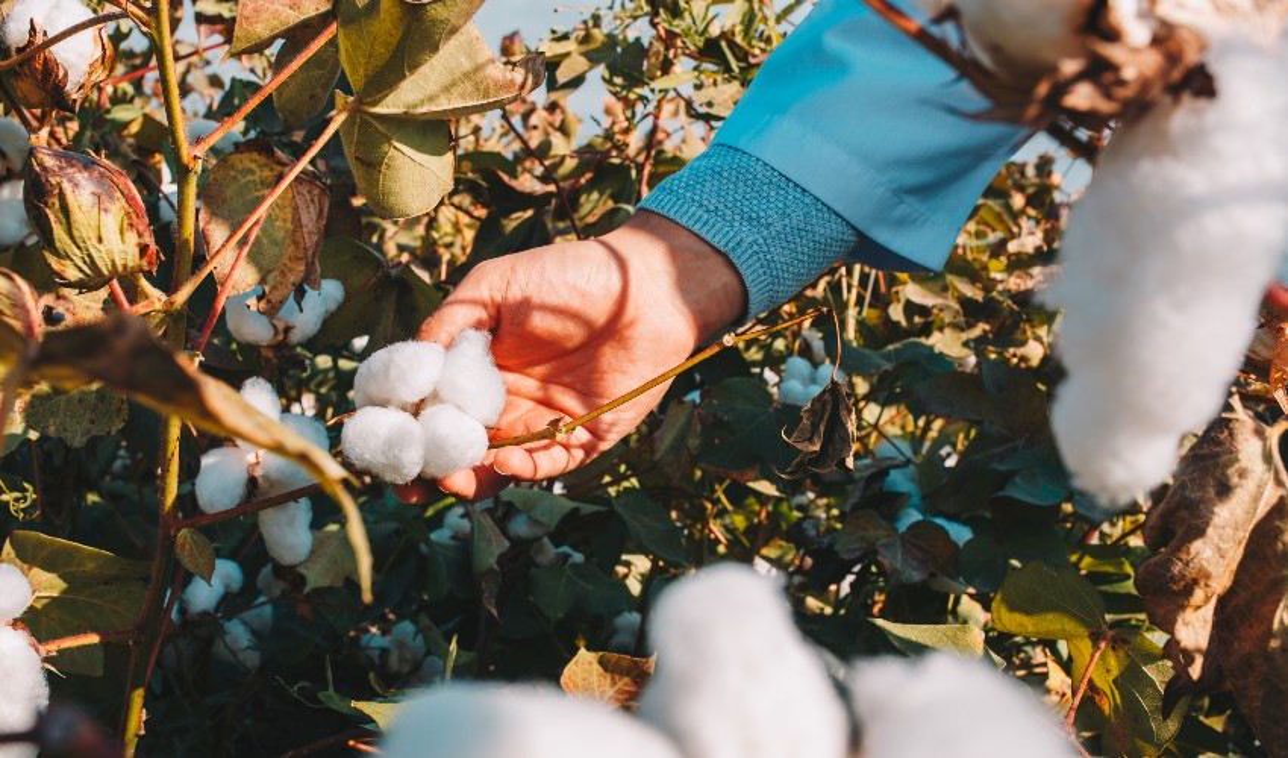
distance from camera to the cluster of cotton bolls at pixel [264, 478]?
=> 73.3 cm
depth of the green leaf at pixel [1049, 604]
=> 72.4 cm
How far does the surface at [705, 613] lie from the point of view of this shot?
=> 46.6 cm
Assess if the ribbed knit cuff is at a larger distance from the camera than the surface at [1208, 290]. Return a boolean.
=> true
